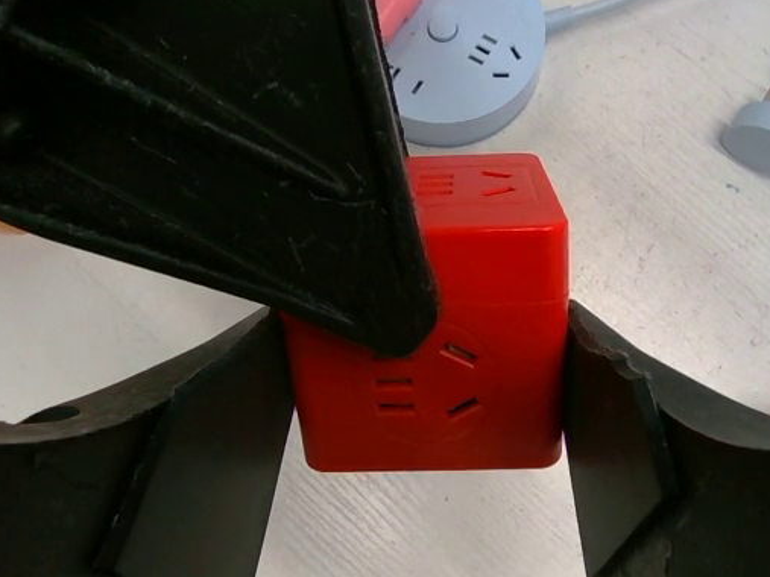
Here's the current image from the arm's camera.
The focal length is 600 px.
Query: In a camera frame with z pointing forward, is the z-offset from the plug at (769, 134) to the red cube socket positive or negative?
[1] negative
[2] positive
Result: 1
Query: In standard image pixel coordinates, would the check x(the red cube socket) > x(the plug) pass?
[1] no
[2] yes
Result: 1
Query: Turning the photo upside down by flipping it top to bottom, on which side would the plug appear, right or left?
[1] right
[2] left
Result: 1
Query: Adding atmospheric haze in post, where far objects fade toward gray, which of the plug or the red cube socket would fade more toward gray?
[1] the plug
[2] the red cube socket
Result: 1
